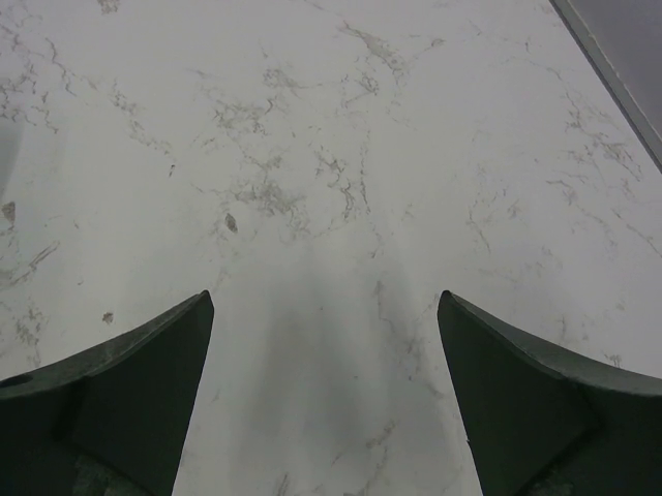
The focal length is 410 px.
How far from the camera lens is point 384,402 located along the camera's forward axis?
190mm

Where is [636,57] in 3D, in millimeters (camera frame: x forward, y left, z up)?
(351, -270, 168)

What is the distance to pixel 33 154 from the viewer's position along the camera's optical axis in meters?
0.249

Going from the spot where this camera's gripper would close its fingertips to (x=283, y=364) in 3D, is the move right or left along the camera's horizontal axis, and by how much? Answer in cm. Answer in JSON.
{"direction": "left", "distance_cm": 2.0}

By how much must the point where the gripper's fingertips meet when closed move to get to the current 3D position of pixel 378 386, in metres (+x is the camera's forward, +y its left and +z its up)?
(0.044, -0.025, -0.045)

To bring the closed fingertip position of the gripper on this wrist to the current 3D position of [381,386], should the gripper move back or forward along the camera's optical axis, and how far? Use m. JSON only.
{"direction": "forward", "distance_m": 0.044}

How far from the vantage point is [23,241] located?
0.728 ft

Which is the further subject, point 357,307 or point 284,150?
point 284,150

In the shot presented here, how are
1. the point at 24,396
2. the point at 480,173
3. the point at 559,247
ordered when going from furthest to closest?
the point at 480,173, the point at 559,247, the point at 24,396

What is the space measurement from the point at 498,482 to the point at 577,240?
181 mm

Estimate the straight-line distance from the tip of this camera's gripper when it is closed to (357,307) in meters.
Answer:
0.065

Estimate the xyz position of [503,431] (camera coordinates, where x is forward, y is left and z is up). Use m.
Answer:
(0.097, -0.042, -0.044)

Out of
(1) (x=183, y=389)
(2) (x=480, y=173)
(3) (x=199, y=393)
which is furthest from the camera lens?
(2) (x=480, y=173)

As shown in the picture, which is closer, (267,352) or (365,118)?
(267,352)

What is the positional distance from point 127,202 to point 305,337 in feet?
0.435

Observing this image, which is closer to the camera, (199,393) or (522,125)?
(199,393)

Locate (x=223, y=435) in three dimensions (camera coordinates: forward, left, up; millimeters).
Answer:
(181, 47, -84)

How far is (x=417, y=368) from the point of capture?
0.198m

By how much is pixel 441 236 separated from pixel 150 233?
0.165 metres

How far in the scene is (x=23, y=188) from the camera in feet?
0.781

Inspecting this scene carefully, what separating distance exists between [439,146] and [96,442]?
0.243 m

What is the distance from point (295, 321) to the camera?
0.678 ft

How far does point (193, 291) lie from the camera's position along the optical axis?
0.212 metres

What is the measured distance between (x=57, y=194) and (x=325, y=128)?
0.551ft

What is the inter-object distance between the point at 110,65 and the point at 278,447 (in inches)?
11.06

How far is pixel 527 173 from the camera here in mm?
256

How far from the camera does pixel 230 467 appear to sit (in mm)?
176
